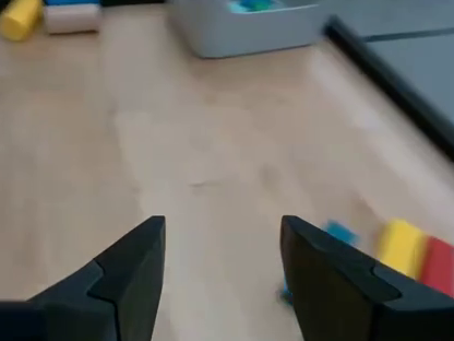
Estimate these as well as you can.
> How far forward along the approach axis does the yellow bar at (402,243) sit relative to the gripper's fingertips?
around 130 mm
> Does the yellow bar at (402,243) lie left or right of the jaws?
right
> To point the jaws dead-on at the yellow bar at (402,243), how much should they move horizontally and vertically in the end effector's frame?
right by 145 mm / down by 89 mm
